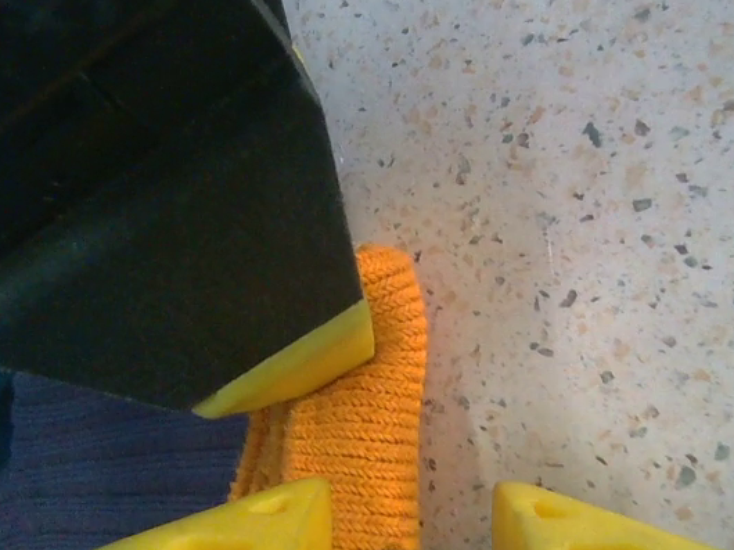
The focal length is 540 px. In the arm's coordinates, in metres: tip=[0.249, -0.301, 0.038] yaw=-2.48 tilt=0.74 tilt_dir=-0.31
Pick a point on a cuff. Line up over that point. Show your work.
Cuff: at (376, 410)
Where the gripper would land: (467, 484)
Offset right in the image ≈ -0.013 m
Offset up in the image ≈ 0.015 m
Image right, in the arm's axes = (cos(yaw), sin(yaw)) = (cos(-2.48), sin(-2.48)) = (-0.789, -0.614)
Image up, in the arm's axes = (-sin(yaw), cos(yaw)) = (0.614, -0.789)
Move = offset right × image right + offset up × image up = -0.013 × (-0.789, -0.614) + 0.015 × (0.614, -0.789) = (0.019, -0.004) m
Target = tip + move = (0.249, -0.301) + (0.019, -0.004) = (0.268, -0.305) m
Length of the move = √(0.019² + (-0.004)²) = 0.019 m
Lined up to begin with (within 0.02 m)? 0.019 < 0.02, so yes
